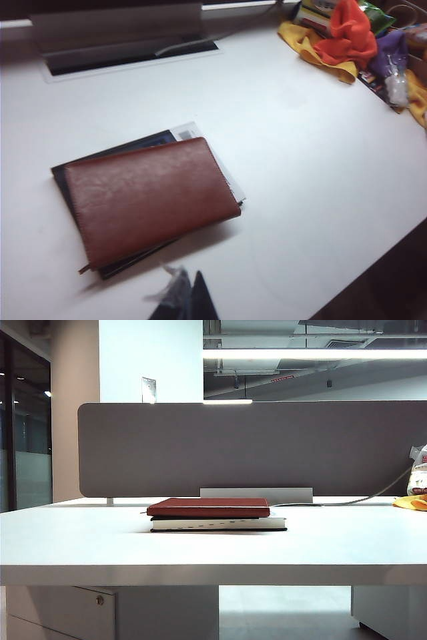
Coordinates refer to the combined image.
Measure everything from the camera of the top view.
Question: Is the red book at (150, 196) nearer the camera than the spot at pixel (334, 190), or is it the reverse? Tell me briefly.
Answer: The red book at (150, 196), it seems.

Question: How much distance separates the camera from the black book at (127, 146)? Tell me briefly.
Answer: 49.4 centimetres or so.

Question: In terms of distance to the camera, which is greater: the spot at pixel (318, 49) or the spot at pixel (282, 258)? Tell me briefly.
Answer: Farther: the spot at pixel (318, 49)

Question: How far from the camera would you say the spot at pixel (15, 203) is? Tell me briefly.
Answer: That's 42.1 centimetres.

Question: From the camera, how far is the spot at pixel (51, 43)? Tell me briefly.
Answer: It's roughly 59.2 centimetres from the lens.

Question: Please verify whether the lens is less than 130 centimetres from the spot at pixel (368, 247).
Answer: Yes

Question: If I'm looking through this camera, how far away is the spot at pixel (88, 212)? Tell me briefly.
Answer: Approximately 39.9 centimetres.

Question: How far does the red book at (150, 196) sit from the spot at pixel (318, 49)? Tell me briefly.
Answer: About 65.9 centimetres, straight-line.

